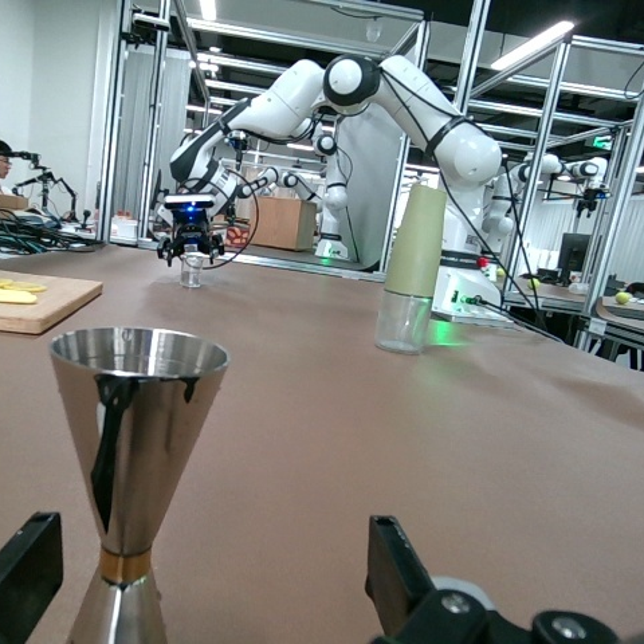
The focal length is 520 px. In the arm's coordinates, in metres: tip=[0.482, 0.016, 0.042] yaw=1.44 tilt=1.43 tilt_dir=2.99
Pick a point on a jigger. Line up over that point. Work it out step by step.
Jigger: at (140, 388)
Spot straight below the gripper: (217, 524)
Error right in the picture: about -0.022 m
Error up in the picture: about -0.031 m, after correcting for the viewing angle (in raw pixels, the point is above the landing spot)
Picture right, in the arm's axes = (cos(yaw), sin(yaw)) = (cos(1.44), sin(1.44)) = (0.130, 0.991)
Picture up, in the arm's axes = (-sin(yaw), cos(yaw)) = (-0.991, 0.130)
Move = error right * picture right + error up * picture up = -0.022 * (0.130, 0.991) + (-0.031) * (-0.991, 0.130) = (0.028, -0.026) m
Target = tip + move = (0.482, 0.016) + (0.028, -0.026) = (0.510, -0.010) m
Length of the move = sqrt(0.028^2 + (-0.026)^2) = 0.038 m
Lined up already (within 0.02 m)? 0.038 >= 0.02, so no
